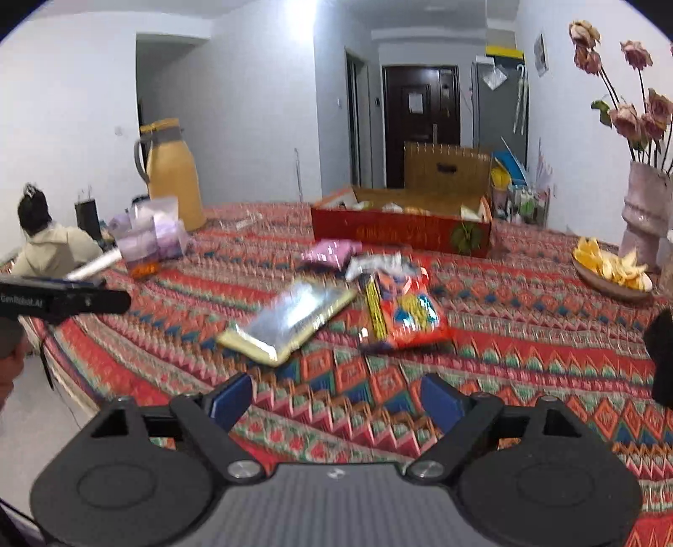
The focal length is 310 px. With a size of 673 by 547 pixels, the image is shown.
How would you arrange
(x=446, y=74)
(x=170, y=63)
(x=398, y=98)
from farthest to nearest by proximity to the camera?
(x=398, y=98), (x=446, y=74), (x=170, y=63)

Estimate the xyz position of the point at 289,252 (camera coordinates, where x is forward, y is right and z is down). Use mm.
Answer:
(565, -90, -93)

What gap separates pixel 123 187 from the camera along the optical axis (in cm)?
225.4

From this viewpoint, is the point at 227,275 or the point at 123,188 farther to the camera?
the point at 123,188

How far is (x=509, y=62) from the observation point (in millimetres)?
2032

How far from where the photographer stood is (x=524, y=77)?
1.995 metres

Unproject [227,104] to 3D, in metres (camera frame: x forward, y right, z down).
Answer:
(2.862, -1.256, -2.246)

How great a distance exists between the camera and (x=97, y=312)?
0.174 meters

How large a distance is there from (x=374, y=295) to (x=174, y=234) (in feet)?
1.490

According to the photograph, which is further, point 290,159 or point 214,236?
point 290,159

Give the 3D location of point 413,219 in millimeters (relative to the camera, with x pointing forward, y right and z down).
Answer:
(516, 129, -145)

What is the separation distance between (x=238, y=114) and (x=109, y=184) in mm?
1598

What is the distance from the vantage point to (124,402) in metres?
0.076

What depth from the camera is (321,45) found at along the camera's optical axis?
92.86 inches

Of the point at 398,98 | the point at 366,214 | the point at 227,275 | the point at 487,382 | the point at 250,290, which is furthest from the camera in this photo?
the point at 398,98

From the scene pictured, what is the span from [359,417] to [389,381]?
50 mm

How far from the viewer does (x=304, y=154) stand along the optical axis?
2.890 meters

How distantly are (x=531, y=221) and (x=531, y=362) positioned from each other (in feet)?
6.660

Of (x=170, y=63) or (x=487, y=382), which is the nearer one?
(x=487, y=382)

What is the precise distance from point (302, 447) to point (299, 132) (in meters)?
3.160

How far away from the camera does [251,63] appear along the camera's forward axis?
2511 mm

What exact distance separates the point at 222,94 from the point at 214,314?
11.803 feet

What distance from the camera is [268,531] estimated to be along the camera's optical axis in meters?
0.039
